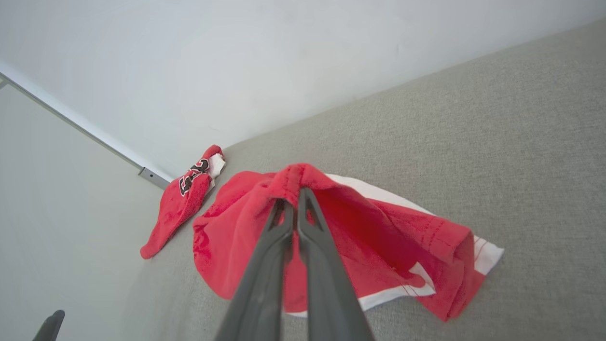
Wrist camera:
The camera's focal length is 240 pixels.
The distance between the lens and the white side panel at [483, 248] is 6.5 in.
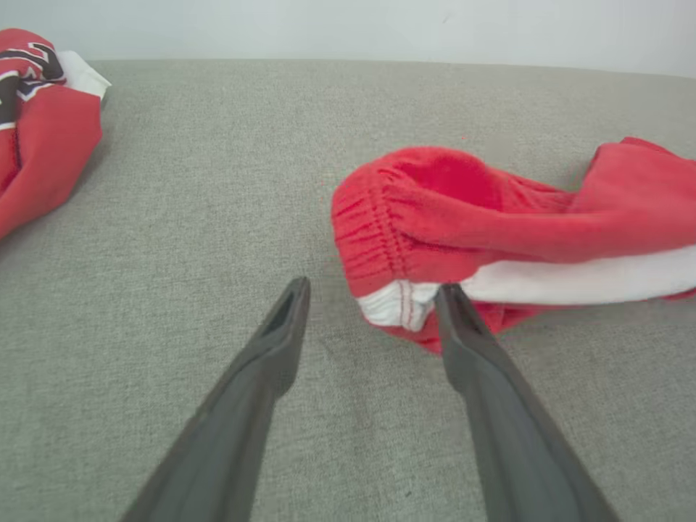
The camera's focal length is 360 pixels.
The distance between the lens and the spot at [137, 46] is 15.9 in.
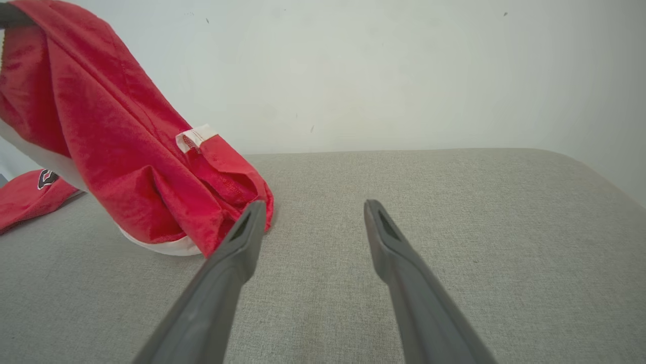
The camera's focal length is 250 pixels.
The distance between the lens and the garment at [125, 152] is 8.3 in.
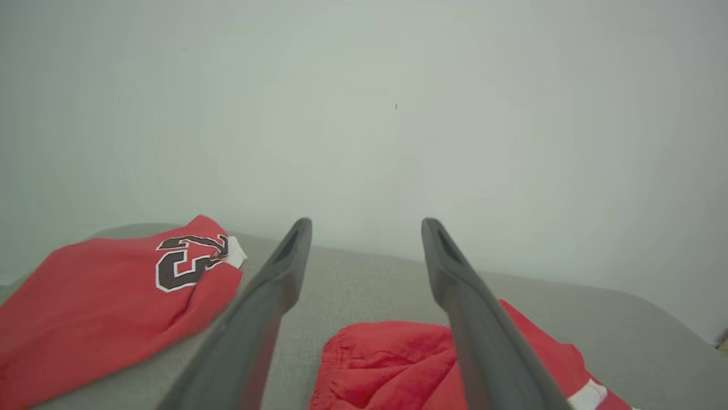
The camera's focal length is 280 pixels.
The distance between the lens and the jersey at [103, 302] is 8.9 in.
